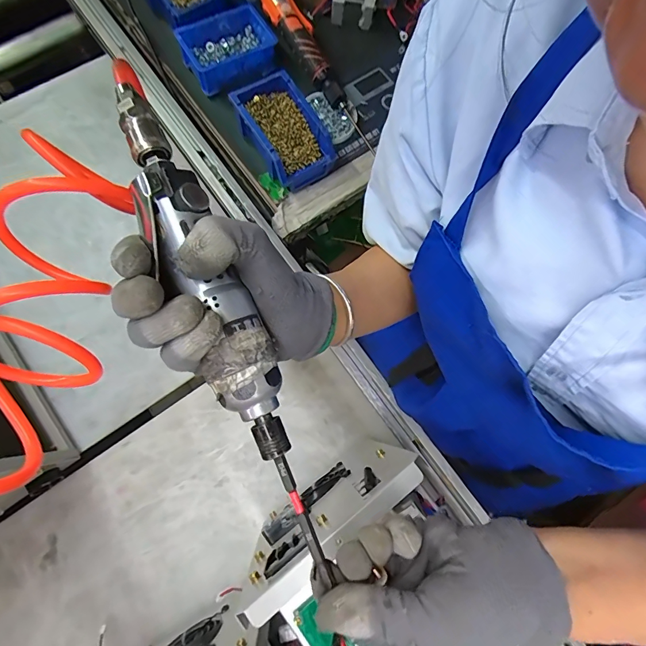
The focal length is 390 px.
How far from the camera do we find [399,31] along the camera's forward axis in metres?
0.713

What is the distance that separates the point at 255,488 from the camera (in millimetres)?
556

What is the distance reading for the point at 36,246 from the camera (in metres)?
0.599

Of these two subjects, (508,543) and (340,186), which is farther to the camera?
(340,186)

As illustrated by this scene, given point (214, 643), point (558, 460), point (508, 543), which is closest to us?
point (508, 543)

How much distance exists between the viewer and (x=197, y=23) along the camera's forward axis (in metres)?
0.664

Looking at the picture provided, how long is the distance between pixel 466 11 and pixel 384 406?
48.8cm

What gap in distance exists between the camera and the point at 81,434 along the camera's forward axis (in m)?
0.544

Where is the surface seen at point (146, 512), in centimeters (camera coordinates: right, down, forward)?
(-24.1, 26.0, 53.8)

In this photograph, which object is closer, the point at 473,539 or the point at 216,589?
the point at 473,539

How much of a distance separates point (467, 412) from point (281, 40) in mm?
655

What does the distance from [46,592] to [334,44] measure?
0.977m

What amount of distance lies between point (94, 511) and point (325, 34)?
2.893 ft

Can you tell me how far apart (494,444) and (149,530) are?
45.9 cm

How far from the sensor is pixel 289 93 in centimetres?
61.7

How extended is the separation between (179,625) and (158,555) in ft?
0.284

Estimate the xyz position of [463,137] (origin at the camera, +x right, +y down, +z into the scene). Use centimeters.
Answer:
(8.3, -11.0, 23.4)

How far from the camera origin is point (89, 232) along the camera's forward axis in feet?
2.068

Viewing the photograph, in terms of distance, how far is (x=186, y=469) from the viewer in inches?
21.83

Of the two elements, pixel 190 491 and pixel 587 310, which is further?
pixel 190 491

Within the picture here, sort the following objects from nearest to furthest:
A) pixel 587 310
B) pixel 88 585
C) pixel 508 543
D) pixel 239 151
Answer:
pixel 587 310 < pixel 508 543 < pixel 88 585 < pixel 239 151

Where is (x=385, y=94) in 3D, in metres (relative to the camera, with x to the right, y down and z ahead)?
(0.112, -0.410, 0.706)

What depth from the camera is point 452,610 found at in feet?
0.676
